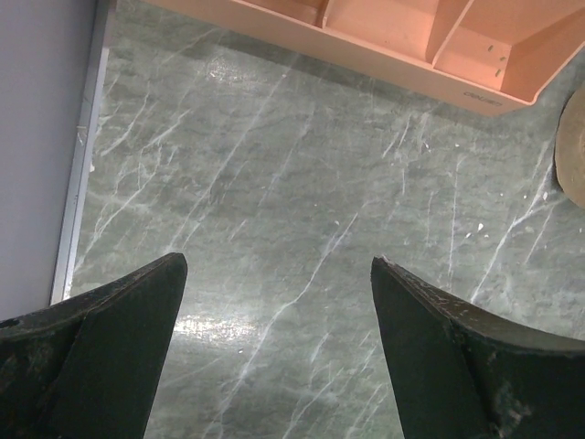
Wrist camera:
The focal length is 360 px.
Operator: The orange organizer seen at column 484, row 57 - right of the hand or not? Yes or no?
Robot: yes
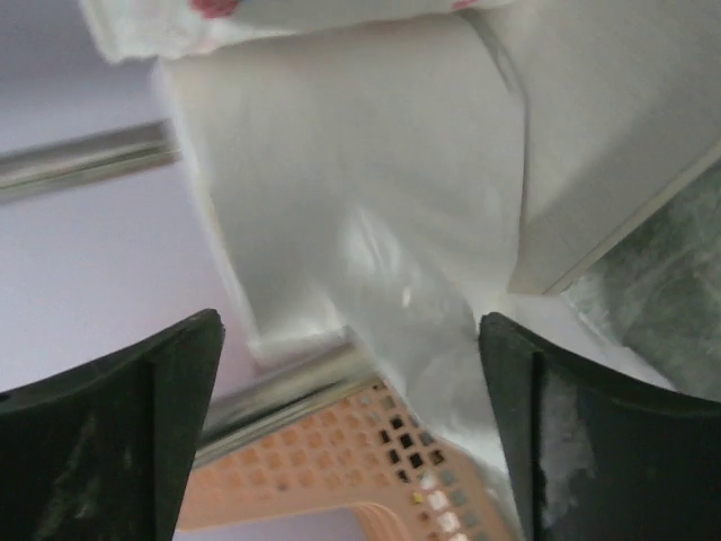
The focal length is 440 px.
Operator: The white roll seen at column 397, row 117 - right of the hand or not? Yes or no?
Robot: yes
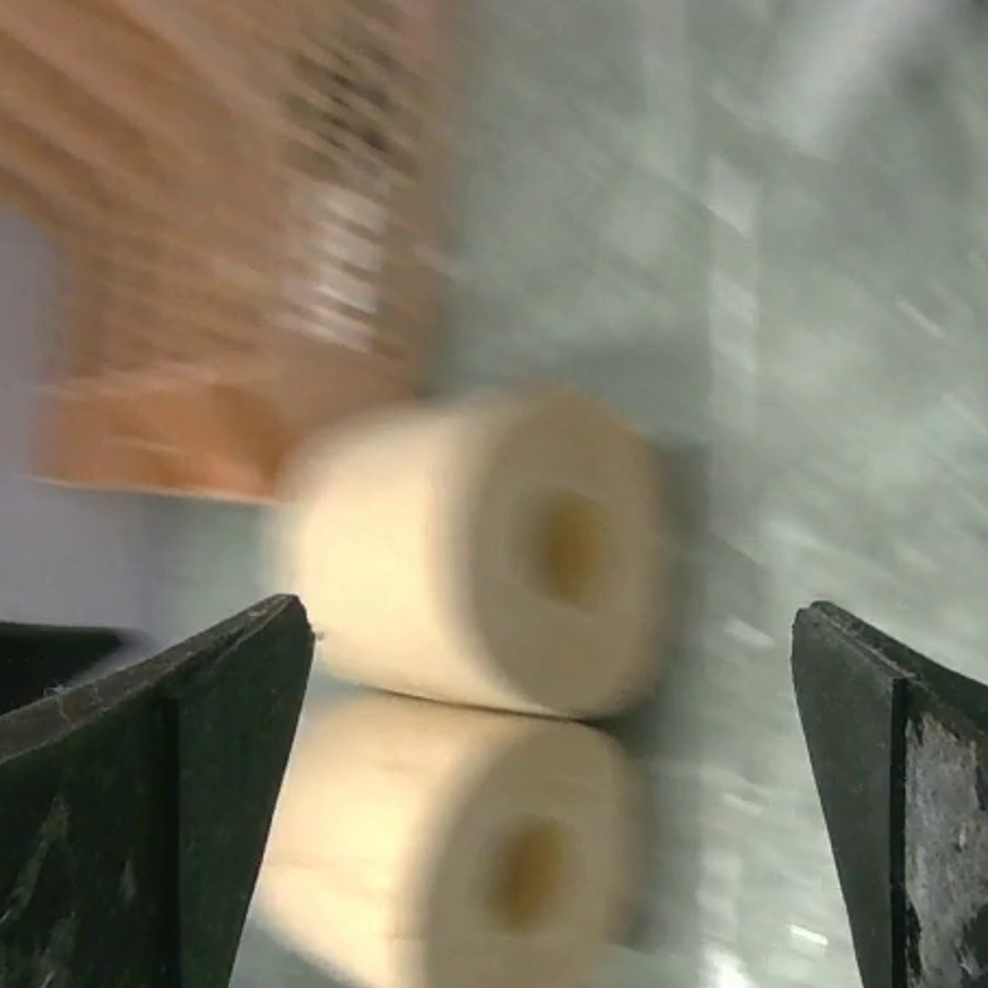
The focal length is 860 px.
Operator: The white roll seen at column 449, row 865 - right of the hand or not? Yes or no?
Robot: no
